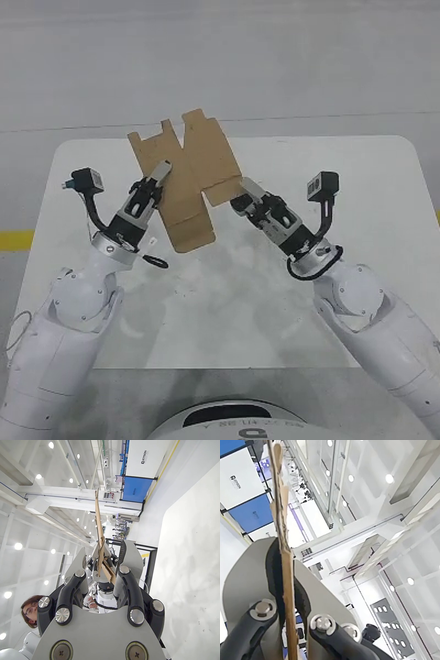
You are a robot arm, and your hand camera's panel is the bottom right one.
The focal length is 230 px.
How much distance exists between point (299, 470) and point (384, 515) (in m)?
3.053

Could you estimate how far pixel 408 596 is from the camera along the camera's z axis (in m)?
6.953

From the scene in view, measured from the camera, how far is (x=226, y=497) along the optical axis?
13.674ft

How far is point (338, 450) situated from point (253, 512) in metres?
2.661

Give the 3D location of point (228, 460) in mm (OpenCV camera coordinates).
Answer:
(-1590, -1417, 3486)

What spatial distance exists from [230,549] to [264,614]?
4.092 meters

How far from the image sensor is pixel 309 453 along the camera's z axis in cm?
710.1

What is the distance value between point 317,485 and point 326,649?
727.8 centimetres

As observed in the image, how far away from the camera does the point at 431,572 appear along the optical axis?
5.569 metres

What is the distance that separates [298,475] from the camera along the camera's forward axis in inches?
272.51

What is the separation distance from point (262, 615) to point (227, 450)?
3.892m

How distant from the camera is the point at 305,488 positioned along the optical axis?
22.846 feet

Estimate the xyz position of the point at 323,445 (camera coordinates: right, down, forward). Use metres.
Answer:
(-0.207, -3.054, 6.836)

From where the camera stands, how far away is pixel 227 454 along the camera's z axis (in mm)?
3386

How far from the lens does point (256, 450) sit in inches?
144.34

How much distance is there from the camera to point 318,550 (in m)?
5.769

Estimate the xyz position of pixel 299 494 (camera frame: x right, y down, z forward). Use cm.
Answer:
(-90.1, -164.7, 693.6)
